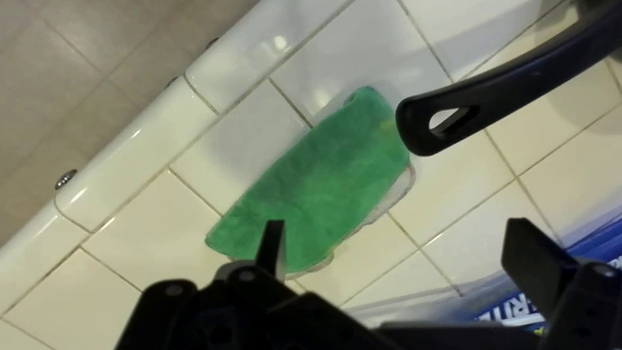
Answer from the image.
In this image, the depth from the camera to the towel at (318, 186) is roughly 34.6 centimetres.
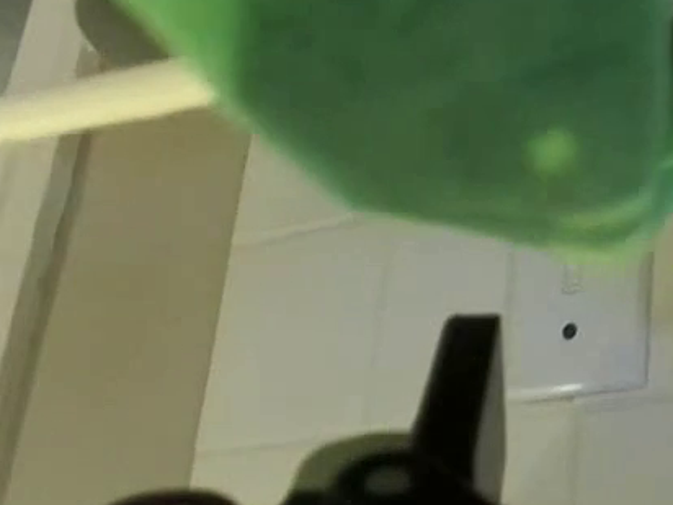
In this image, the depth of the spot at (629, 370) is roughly 50.7 centimetres.
